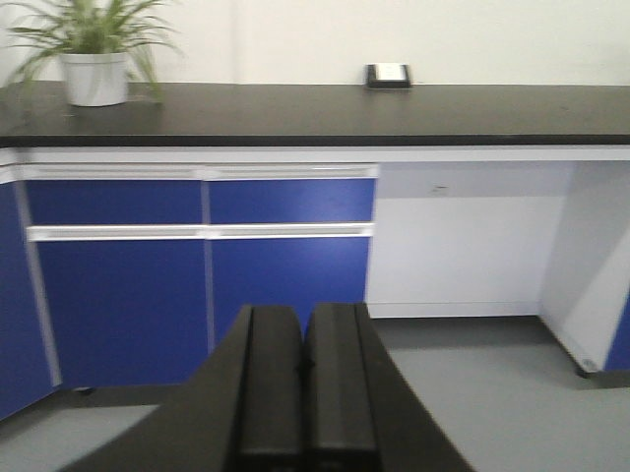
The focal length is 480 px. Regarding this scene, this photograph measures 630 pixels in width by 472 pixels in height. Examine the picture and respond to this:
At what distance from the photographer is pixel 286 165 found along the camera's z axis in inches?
43.37

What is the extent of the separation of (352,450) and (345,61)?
5.300 ft

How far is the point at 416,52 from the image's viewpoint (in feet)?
5.23

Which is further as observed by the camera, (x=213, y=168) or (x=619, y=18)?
(x=619, y=18)

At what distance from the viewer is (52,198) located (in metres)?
1.08

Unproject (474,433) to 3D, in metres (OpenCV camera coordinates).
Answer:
(0.454, 0.583, 1.294)

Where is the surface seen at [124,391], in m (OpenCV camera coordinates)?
(-0.506, 0.506, 1.385)

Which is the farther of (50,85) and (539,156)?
(50,85)

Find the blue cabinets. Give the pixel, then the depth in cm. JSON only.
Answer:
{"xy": [197, 284], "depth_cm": 119.4}

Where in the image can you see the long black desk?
[296, 113]

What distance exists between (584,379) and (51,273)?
1.55m

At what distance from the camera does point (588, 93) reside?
5.142 feet

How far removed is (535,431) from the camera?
1310 mm

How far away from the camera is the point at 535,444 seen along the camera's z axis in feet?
4.15

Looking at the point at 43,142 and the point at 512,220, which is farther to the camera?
the point at 512,220

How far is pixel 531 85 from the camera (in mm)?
1665

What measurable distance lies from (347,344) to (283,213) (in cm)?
105.2

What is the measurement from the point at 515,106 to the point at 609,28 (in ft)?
1.88

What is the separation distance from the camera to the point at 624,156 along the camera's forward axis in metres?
1.12
